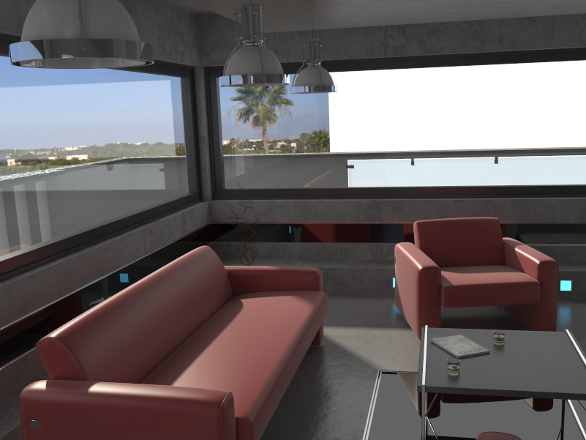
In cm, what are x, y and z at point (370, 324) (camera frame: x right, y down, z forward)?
(71, 96, 589)

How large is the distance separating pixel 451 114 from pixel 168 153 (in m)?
3.00

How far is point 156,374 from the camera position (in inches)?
146

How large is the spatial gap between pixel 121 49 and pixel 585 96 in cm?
598

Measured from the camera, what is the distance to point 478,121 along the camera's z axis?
6843mm

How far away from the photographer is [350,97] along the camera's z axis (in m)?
7.09

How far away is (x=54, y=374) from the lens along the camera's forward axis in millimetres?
3239

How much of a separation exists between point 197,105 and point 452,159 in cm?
287

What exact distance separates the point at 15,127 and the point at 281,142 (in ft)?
11.4

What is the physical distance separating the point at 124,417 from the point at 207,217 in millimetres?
4511

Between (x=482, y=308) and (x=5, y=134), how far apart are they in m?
4.43

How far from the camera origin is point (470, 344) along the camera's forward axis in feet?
13.4

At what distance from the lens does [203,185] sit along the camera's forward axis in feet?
24.3

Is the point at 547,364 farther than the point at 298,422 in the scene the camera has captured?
No

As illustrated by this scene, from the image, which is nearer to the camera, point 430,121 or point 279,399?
point 279,399

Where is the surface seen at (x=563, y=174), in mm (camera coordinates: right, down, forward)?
(2831, -474, 6747)

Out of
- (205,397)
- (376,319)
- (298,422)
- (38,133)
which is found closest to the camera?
(205,397)

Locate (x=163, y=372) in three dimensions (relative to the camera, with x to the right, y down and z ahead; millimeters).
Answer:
(-742, 873, 3710)

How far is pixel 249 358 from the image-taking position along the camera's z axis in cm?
378

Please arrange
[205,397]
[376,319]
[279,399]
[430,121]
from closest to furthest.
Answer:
[205,397] → [279,399] → [376,319] → [430,121]

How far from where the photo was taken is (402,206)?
6.97 m

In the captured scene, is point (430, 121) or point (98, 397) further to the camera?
point (430, 121)

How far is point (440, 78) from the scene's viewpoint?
686cm
